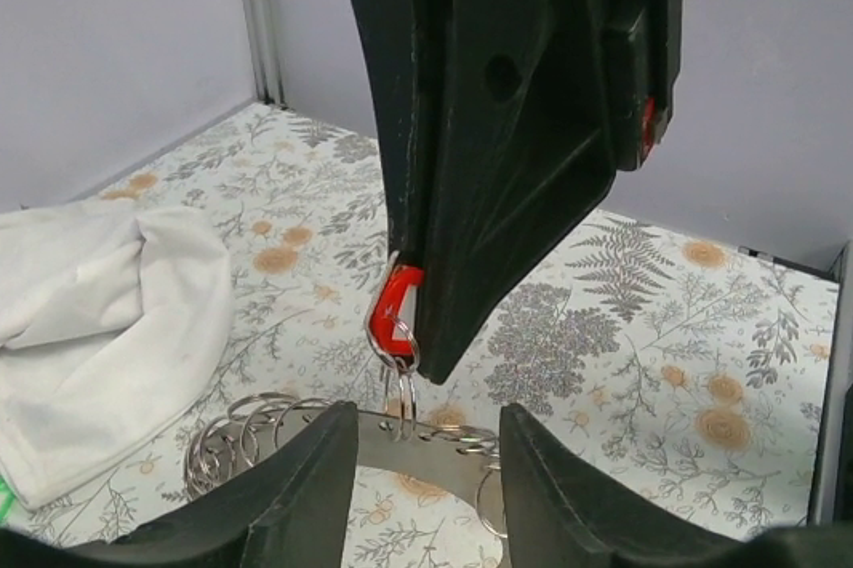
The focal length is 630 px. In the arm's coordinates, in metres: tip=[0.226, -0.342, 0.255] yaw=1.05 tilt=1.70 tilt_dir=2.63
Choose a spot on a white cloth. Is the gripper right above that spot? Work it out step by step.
White cloth: pixel (87, 312)
Spot straight below the gripper: below the picture
Error right in the picture ~ -0.253 m
Error up in the picture ~ 0.258 m
Picture right, in the arm's axes = (cos(yaw), sin(yaw)) = (cos(1.05), sin(1.05)) = (0.498, 0.867)
Picture up, in the arm's axes = (-sin(yaw), cos(yaw)) = (-0.867, 0.498)
Move = error right * picture right + error up * picture up = -0.253 * (0.498, 0.867) + 0.258 * (-0.867, 0.498) = (-0.350, -0.091) m
Goal = tip + move = (0.226, -0.342) + (-0.350, -0.091) = (-0.124, -0.433) m
Length of the move = sqrt((-0.350)**2 + (-0.091)**2) = 0.362 m
Lined up (within 0.02 m)? 0.362 >= 0.02, so no
